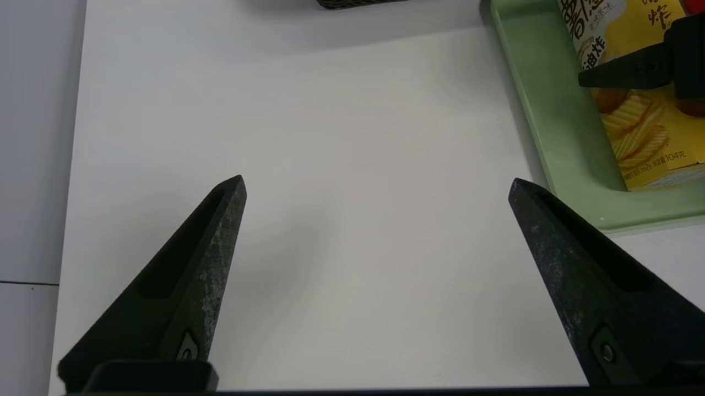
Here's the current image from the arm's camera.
Question: Compute the depth of the spot at (460, 352) in camera coordinates. I need it in m. Reply in plain English.
Answer: Approximately 0.267 m.

Question: Depth of the spot at (150, 203) from the viewer? I need it in m. Reply in plain English.
Answer: 0.319 m.

Question: Report the depth value at the spot at (18, 59). I need it in m. Reply in plain English.
Answer: I'd say 0.315 m.

